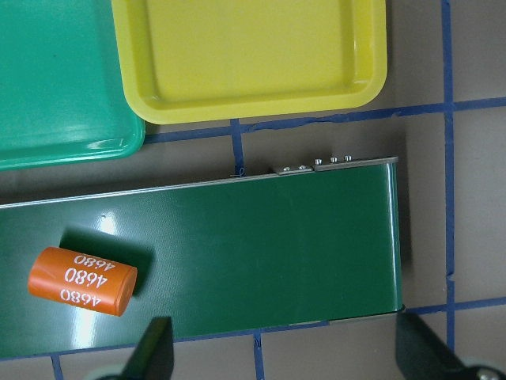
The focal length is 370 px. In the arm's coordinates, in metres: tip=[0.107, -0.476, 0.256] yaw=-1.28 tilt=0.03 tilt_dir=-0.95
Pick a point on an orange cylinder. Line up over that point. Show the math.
Orange cylinder: pixel (66, 276)
Spot straight below the gripper: (262, 230)
Gap right in the picture ≈ -0.181 m
Gap up in the picture ≈ -0.034 m
Picture right, in the arm's axes = (cos(yaw), sin(yaw)) = (cos(-1.28), sin(-1.28)) = (0.287, -0.958)
Picture up, in the arm's axes = (-sin(yaw), cos(yaw)) = (0.958, 0.287)
Move = gap right × picture right + gap up × picture up = -0.181 × (0.287, -0.958) + (-0.034) × (0.958, 0.287) = (-0.085, 0.164) m
Target = tip + move = (0.107, -0.476) + (-0.085, 0.164) = (0.022, -0.312) m
Length of the move = √((-0.085)² + 0.164²) = 0.185 m
Lined up before the move (within 0.02 m)? 0.185 ≥ 0.02, so no
